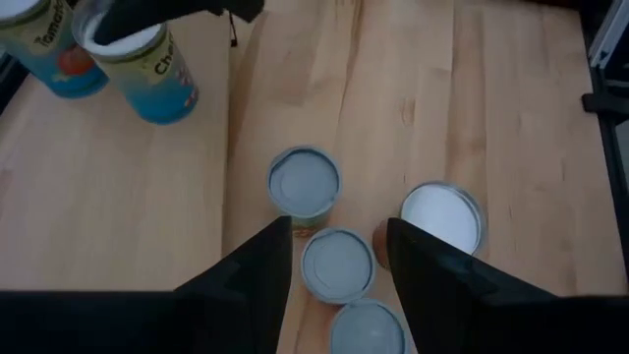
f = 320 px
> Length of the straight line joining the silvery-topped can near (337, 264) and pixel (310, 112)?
approx. 197 millimetres
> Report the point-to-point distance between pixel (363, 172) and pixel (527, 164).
approx. 204 millimetres
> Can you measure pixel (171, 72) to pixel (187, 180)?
approx. 98 millimetres
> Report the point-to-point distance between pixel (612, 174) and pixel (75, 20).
approx. 579 millimetres
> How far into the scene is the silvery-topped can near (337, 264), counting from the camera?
approx. 276 millimetres
